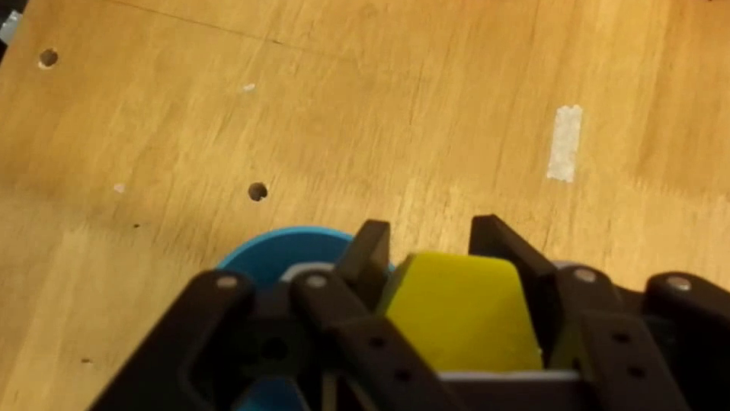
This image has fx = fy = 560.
farther from camera (the yellow block located at x=462, y=316 vs the spot at pixel x=465, y=12) = the spot at pixel x=465, y=12
estimated depth of the spot at pixel x=287, y=189 = 28 cm
direct distance the spot at pixel x=287, y=189–the yellow block located at x=462, y=316 = 16 cm
true distance the spot at pixel x=465, y=12 to the spot at pixel x=116, y=323 = 24 cm
the spot at pixel x=116, y=323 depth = 26 cm
the spot at pixel x=158, y=17 range from camera = 29 cm
